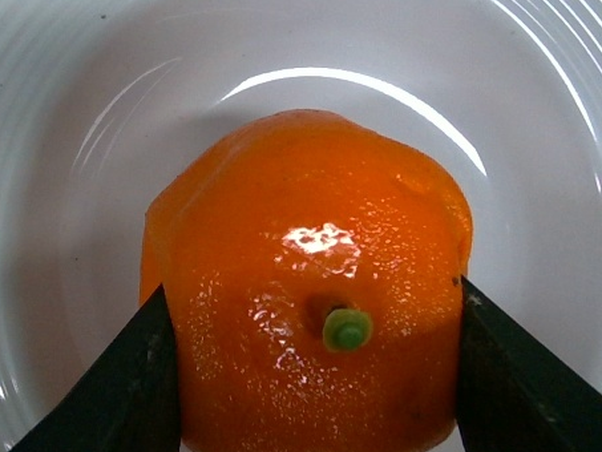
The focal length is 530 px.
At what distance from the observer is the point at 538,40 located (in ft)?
0.507

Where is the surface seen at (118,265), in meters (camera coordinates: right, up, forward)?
(-0.049, -0.010, 0.139)

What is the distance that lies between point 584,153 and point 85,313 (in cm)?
14.7

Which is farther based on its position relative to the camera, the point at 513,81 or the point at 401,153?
the point at 513,81

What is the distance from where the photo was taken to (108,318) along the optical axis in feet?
0.446

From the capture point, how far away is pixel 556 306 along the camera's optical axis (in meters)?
0.163

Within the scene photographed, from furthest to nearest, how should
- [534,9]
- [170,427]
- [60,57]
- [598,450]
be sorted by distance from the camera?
[534,9], [60,57], [170,427], [598,450]

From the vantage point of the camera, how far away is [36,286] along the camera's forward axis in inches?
4.74

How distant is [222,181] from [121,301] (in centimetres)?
6.9

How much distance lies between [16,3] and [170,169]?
57mm

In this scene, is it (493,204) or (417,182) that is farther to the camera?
(493,204)

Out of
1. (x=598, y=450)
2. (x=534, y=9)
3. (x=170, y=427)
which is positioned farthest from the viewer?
(x=534, y=9)

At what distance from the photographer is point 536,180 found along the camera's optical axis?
0.164 meters

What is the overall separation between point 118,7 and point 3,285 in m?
0.070

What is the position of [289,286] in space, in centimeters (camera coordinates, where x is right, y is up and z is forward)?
(-0.2, -0.9, 8.0)

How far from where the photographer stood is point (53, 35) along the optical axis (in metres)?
0.116

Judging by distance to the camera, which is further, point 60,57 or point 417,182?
point 60,57

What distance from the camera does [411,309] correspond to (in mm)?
85

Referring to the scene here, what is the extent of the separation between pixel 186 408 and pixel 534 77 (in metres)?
0.134

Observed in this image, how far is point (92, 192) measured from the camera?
0.134 meters

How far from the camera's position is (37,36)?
11.5 cm

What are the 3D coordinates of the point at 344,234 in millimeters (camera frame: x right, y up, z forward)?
(7, -1, 82)

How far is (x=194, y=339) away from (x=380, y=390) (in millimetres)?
30
